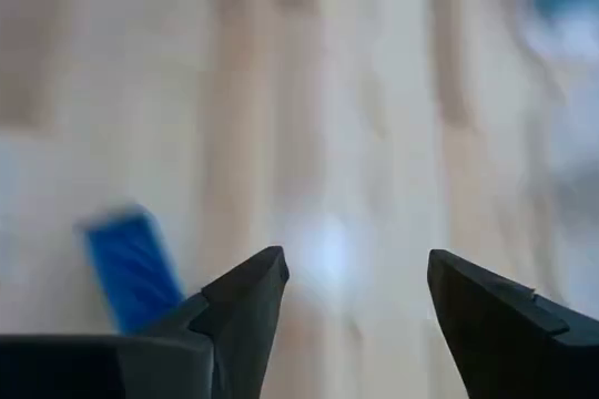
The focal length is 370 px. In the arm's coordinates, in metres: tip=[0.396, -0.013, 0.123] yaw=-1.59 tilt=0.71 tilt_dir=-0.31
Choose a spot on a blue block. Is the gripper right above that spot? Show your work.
Blue block: pixel (131, 266)
Where the gripper would land: (297, 295)
Offset right in the picture ≈ -0.091 m
Offset up in the picture ≈ 0.012 m
Picture right, in the arm's axes = (cos(yaw), sin(yaw)) = (cos(-1.59), sin(-1.59)) = (-0.019, -1.000)
Picture up, in the arm's axes = (-sin(yaw), cos(yaw)) = (1.000, -0.019)
Move = offset right × picture right + offset up × picture up = -0.091 × (-0.019, -1.000) + 0.012 × (1.000, -0.019) = (0.014, 0.091) m
New position = tip + move = (0.396, -0.013) + (0.014, 0.091) = (0.410, 0.078) m
Distance to move = √(0.014² + 0.091²) = 0.092 m
Lined up (within 0.02 m)? 0.092 ≥ 0.02, so no
